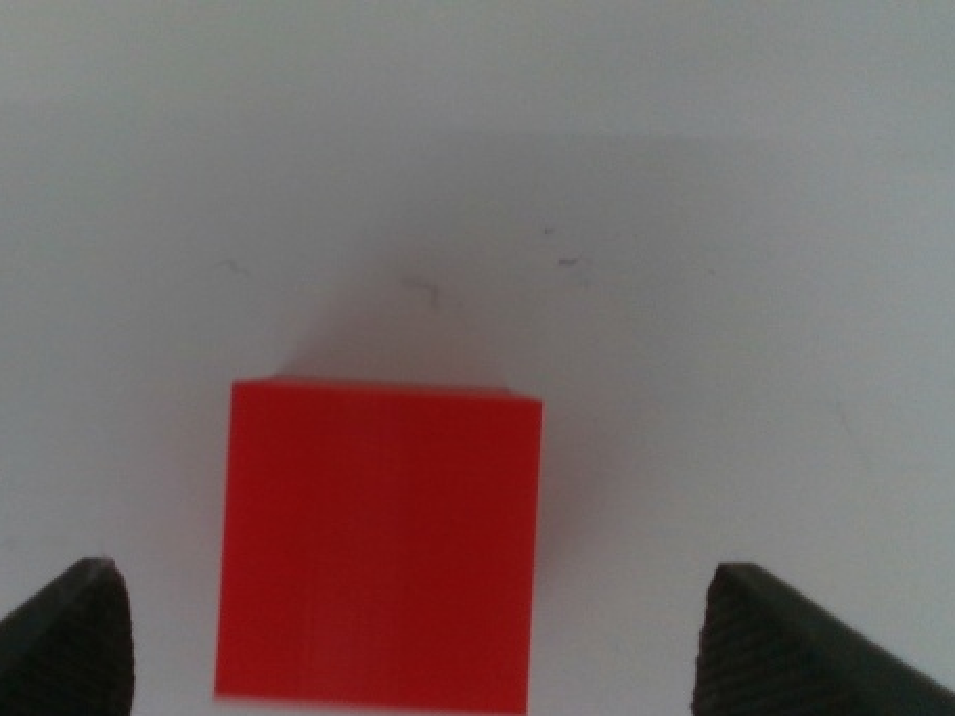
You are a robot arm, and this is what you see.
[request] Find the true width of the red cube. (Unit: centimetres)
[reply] About 5.0 cm.
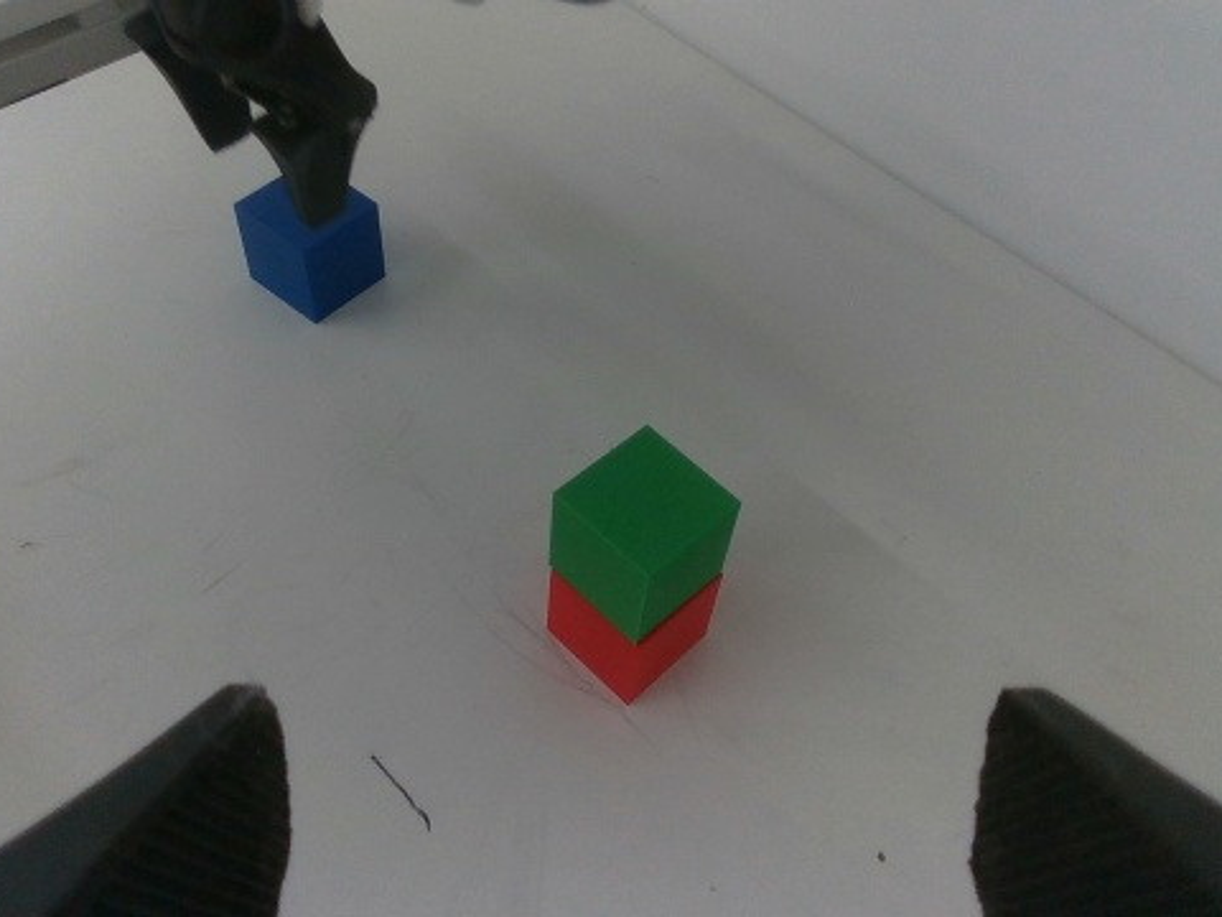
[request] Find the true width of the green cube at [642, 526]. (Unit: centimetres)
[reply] About 6.8 cm.
